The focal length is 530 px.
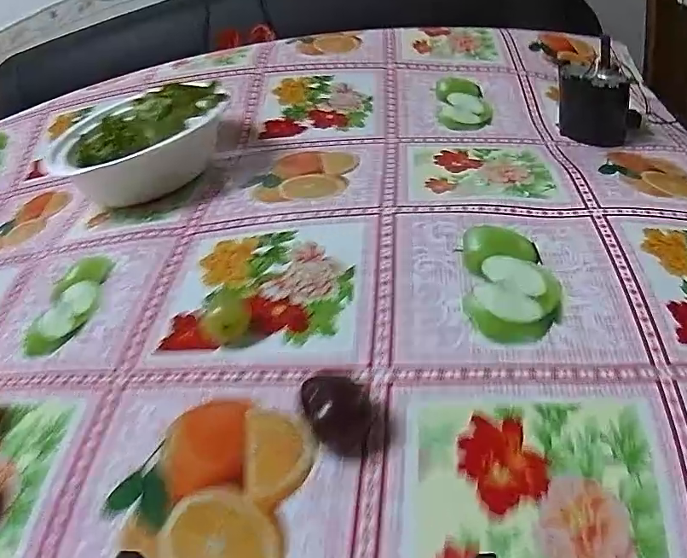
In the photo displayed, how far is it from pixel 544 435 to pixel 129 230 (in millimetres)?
287

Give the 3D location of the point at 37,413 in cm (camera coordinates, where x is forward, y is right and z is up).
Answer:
(22.0, -14.9, -5.8)

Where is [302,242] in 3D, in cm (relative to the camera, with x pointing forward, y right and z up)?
(29.3, -2.3, 2.0)

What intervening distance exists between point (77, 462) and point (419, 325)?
6.35 inches

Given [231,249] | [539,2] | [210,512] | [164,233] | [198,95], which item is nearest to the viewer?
[210,512]

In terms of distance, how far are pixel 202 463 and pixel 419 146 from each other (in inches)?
11.37

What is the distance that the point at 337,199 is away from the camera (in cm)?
32.7

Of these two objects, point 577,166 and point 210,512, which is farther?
point 577,166

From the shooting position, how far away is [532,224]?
0.930ft

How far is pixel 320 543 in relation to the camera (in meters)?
0.155

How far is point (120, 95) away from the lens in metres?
0.495

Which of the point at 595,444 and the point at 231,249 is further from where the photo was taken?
the point at 231,249

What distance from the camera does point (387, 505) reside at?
0.164m

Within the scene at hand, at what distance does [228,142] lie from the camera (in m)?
0.431

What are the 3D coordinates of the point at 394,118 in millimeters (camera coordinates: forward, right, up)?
(427, 43, 137)

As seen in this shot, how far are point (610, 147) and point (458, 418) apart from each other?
297mm

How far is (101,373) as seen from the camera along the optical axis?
0.773ft

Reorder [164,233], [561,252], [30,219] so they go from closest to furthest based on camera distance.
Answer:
[561,252], [164,233], [30,219]

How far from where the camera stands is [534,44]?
49.5cm

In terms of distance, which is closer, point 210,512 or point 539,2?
point 210,512

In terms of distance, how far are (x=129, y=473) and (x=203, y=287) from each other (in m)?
0.116

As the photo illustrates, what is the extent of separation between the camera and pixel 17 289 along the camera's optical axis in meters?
0.314

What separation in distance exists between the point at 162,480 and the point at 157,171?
0.746ft
